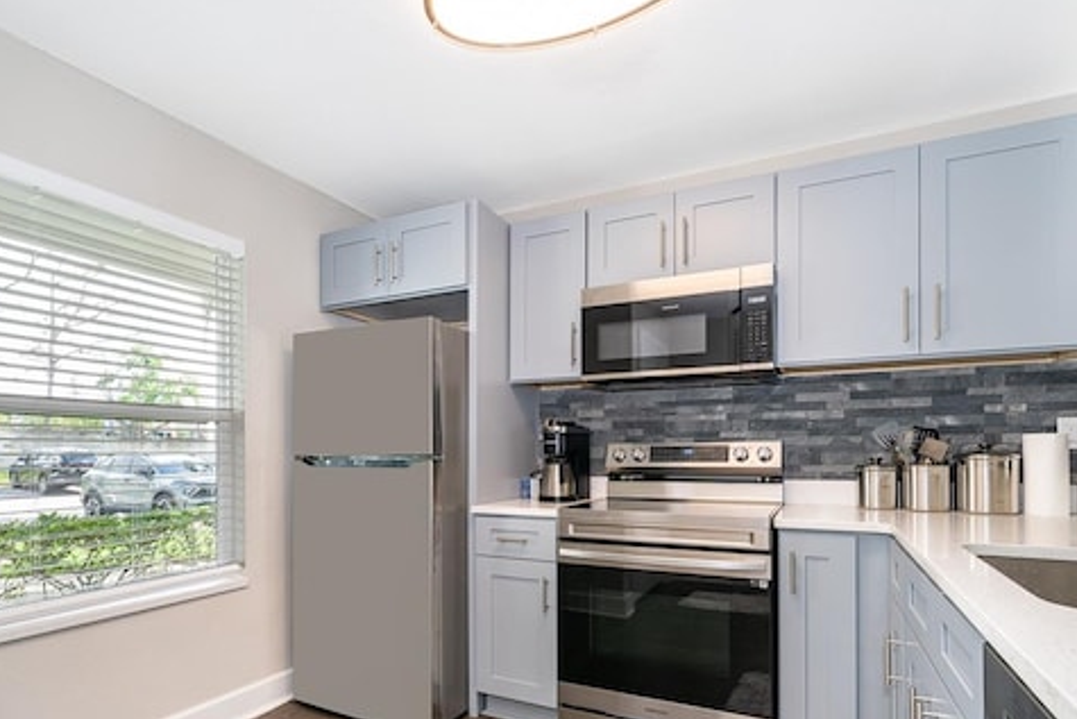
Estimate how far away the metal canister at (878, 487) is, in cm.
240.2
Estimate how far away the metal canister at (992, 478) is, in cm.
219.9
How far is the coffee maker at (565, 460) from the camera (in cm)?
287.9
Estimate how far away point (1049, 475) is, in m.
2.10
